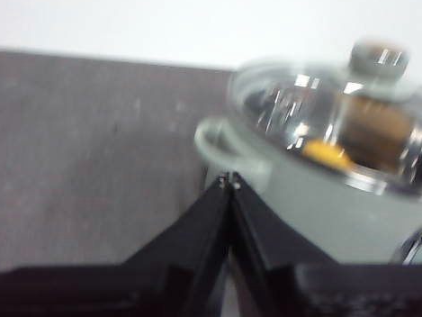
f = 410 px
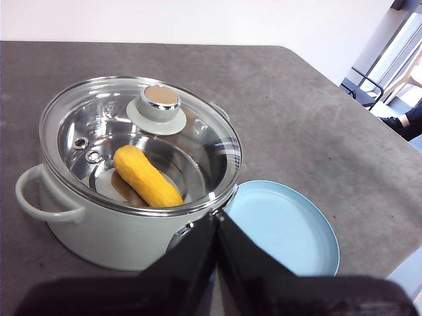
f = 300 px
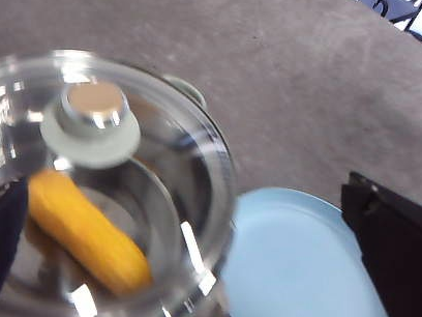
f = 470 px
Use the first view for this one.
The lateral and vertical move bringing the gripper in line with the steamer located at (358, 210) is 8.3 cm right and 8.4 cm down.
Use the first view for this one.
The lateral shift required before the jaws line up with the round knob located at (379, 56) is 12.1 cm right.
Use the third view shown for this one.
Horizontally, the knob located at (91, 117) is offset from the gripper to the left.
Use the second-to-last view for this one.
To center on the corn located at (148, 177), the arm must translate left.
